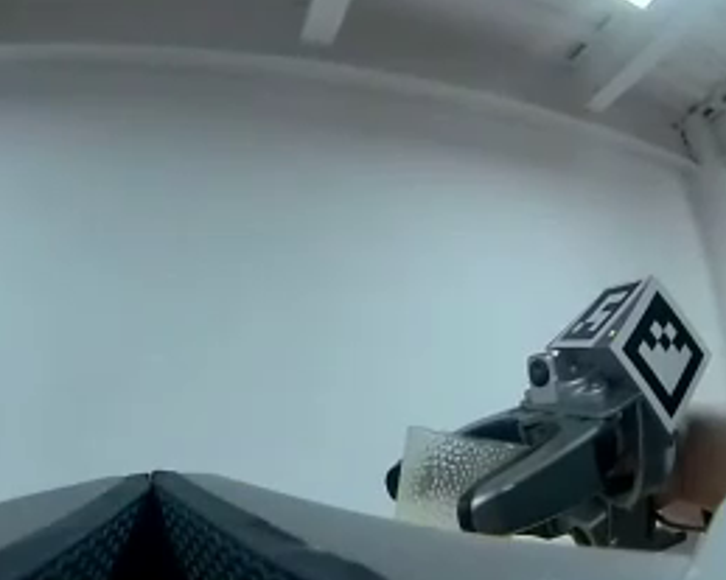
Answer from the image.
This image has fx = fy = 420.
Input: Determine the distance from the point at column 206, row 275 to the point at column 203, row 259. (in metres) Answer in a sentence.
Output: I'd say 0.06m.
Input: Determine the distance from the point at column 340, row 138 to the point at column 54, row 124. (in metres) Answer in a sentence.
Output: I'd say 1.12m.
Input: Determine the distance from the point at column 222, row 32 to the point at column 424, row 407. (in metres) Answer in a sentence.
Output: I'd say 1.53m.
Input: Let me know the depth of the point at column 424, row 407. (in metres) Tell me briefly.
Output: 1.44m.
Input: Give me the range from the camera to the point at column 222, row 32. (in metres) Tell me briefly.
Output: About 1.39m.
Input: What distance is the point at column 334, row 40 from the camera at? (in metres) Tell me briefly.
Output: Maybe 1.58m.
